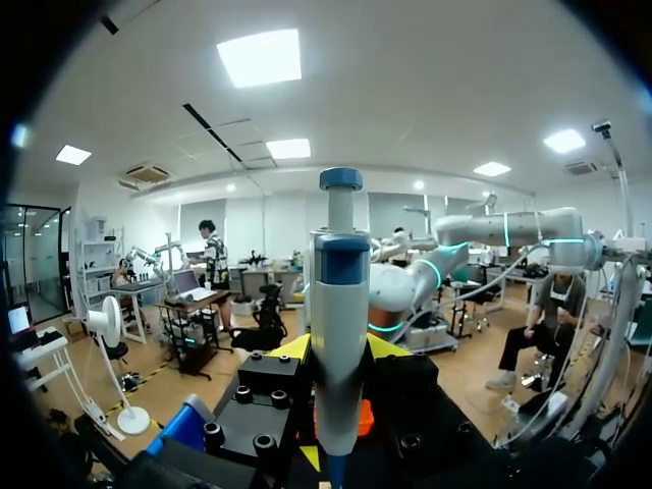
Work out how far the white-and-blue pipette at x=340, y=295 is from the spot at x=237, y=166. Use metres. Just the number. 3.95
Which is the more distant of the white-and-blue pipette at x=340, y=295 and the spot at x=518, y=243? spot at x=518, y=243
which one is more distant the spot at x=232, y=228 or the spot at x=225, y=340 spot at x=232, y=228
